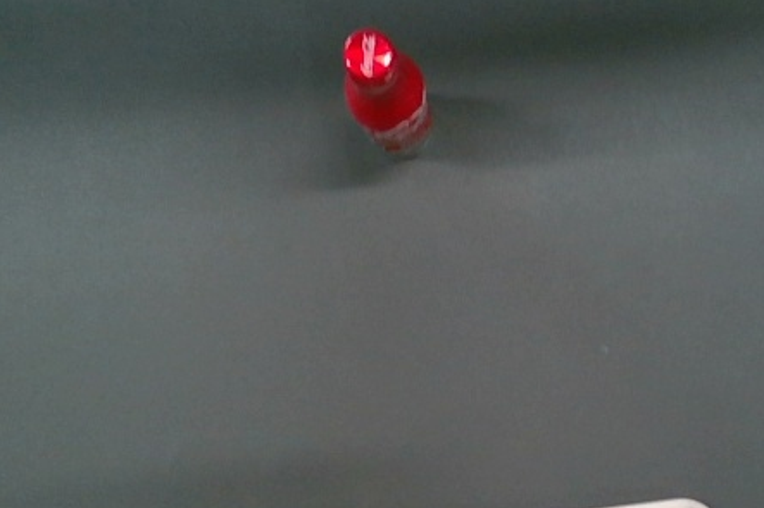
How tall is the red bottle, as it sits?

16.0 cm

